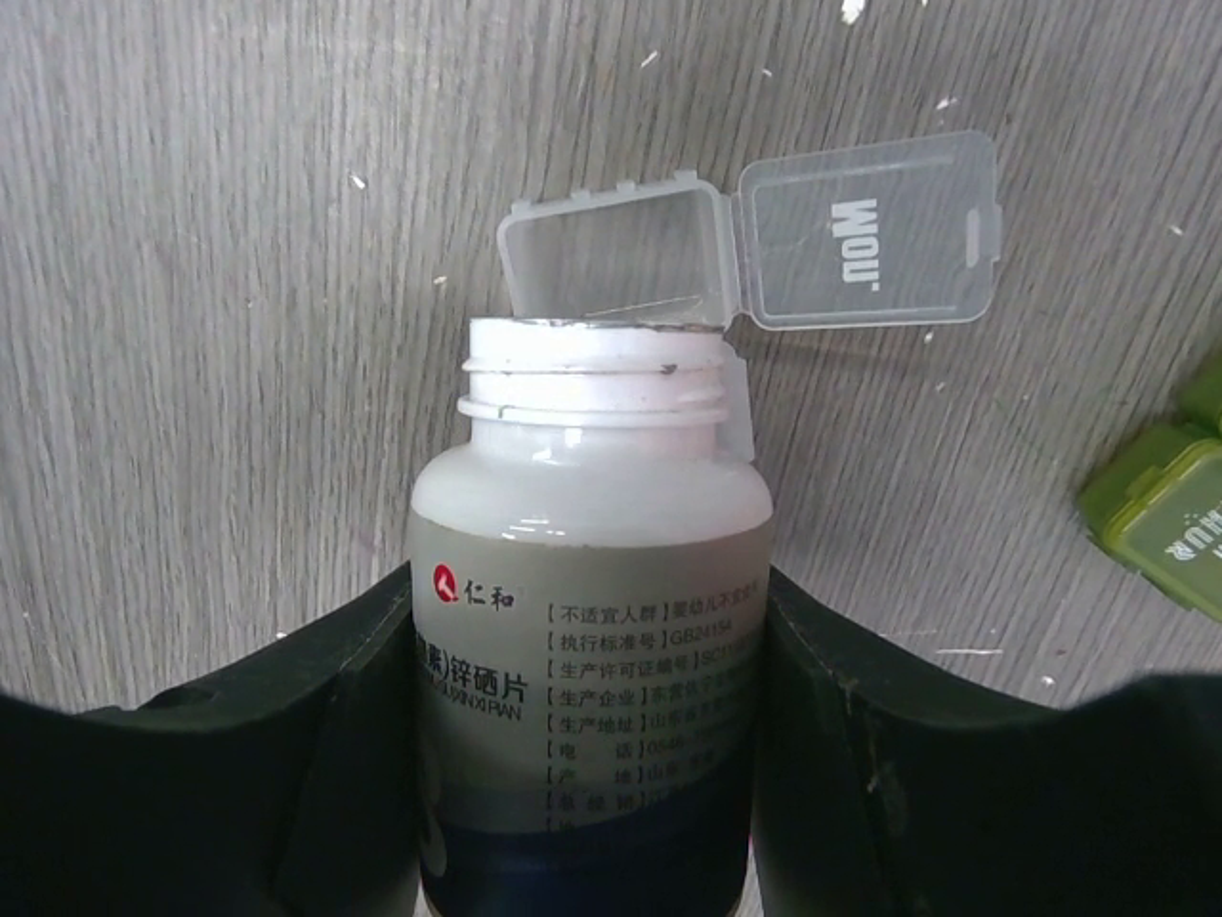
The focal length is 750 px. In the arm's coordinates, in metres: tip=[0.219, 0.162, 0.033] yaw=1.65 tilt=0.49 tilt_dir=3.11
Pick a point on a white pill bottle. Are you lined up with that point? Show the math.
White pill bottle: pixel (592, 543)
Going straight down, the gripper lands at: (589, 556)
Offset right in the picture ≈ -0.001 m
Offset up in the picture ≈ 0.034 m
Picture right, in the arm's axes = (cos(yaw), sin(yaw)) = (cos(1.65), sin(1.65)) = (-0.079, 0.997)
Picture up, in the arm's axes = (-sin(yaw), cos(yaw)) = (-0.997, -0.079)
Move = offset right × picture right + offset up × picture up = -0.001 × (-0.079, 0.997) + 0.034 × (-0.997, -0.079) = (-0.034, -0.004) m
Target = tip + move = (0.219, 0.162) + (-0.034, -0.004) = (0.185, 0.158) m
Length of the move = √((-0.034)² + (-0.004)²) = 0.034 m
Lined up (within 0.02 m)? 0.034 ≥ 0.02, so no
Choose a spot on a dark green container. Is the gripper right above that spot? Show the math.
Dark green container: pixel (1152, 507)
Going straight down, the gripper lands at: (589, 556)
Offset right in the picture ≈ 0.111 m
Offset up in the picture ≈ 0.010 m
Picture right, in the arm's axes = (cos(yaw), sin(yaw)) = (cos(1.65), sin(1.65)) = (-0.079, 0.997)
Picture up, in the arm's axes = (-sin(yaw), cos(yaw)) = (-0.997, -0.079)
Move = offset right × picture right + offset up × picture up = 0.111 × (-0.079, 0.997) + 0.010 × (-0.997, -0.079) = (-0.019, 0.110) m
Target = tip + move = (0.219, 0.162) + (-0.019, 0.110) = (0.200, 0.272) m
Length of the move = √((-0.019)² + 0.110²) = 0.112 m
Lined up (within 0.02 m)? 0.112 ≥ 0.02, so no
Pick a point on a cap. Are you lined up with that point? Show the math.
Cap: pixel (881, 234)
Going straight down, the gripper lands at: (589, 556)
Offset right in the picture ≈ 0.046 m
Offset up in the picture ≈ 0.063 m
Picture right, in the arm's axes = (cos(yaw), sin(yaw)) = (cos(1.65), sin(1.65)) = (-0.079, 0.997)
Picture up, in the arm's axes = (-sin(yaw), cos(yaw)) = (-0.997, -0.079)
Move = offset right × picture right + offset up × picture up = 0.046 × (-0.079, 0.997) + 0.063 × (-0.997, -0.079) = (-0.066, 0.041) m
Target = tip + move = (0.219, 0.162) + (-0.066, 0.041) = (0.153, 0.203) m
Length of the move = √((-0.066)² + 0.041²) = 0.078 m
Lined up (within 0.02 m)? 0.078 ≥ 0.02, so no
